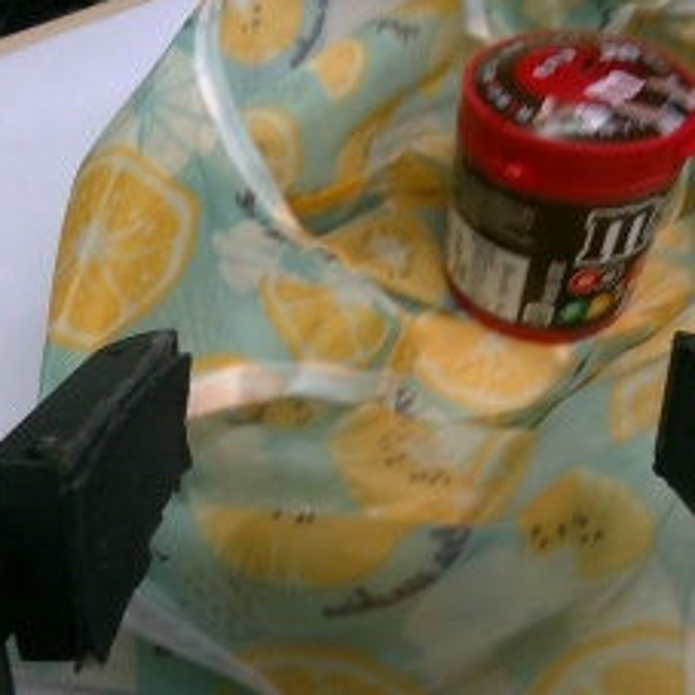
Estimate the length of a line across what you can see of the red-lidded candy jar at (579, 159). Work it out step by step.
Physical size: about 9.0 cm
Opposite edges: (562, 340), (592, 35)
Size in pixels = sqrt((592 - 562)^2 + (340 - 35)^2) = 306 px
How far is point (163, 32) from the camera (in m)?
0.37
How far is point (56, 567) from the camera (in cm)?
6.5
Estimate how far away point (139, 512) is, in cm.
8.0
